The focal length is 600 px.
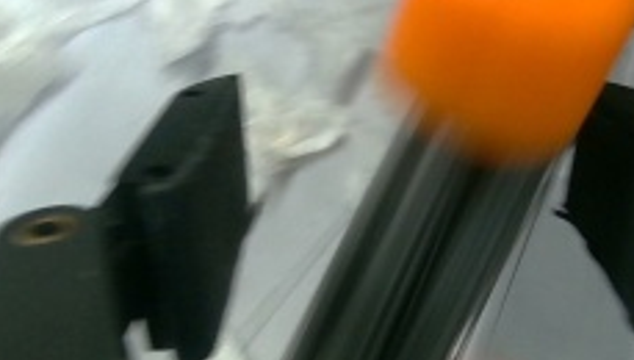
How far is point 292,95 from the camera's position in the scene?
219 millimetres

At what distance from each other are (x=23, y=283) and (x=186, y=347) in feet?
0.09

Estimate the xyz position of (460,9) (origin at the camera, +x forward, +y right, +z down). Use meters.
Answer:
(0.076, 0.019, -0.022)

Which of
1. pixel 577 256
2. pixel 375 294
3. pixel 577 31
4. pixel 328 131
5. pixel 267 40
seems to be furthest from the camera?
pixel 267 40

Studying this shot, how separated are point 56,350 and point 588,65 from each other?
70mm

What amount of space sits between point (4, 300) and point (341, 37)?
177mm

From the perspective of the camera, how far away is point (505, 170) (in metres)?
0.08

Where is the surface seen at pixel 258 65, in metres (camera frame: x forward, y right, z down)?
(0.231, -0.021, -0.044)

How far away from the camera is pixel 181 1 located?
0.24m

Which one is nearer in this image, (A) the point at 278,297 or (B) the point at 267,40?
(A) the point at 278,297

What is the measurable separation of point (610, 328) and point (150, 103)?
179 millimetres

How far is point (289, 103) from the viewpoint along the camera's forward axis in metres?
0.22

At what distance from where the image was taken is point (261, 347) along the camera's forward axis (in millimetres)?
193

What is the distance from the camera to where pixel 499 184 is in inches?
3.12

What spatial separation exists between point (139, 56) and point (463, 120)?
0.19m

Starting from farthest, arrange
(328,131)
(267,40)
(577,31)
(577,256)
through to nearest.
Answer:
(267,40) > (328,131) > (577,256) > (577,31)

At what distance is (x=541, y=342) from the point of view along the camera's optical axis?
17.9 cm

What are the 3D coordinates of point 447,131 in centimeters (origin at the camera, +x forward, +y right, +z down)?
(7.7, 1.7, -0.6)

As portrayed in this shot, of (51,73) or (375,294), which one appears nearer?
(375,294)

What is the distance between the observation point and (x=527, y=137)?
2.88 inches

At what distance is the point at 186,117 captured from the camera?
0.10 meters

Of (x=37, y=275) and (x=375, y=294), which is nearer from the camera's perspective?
(x=37, y=275)
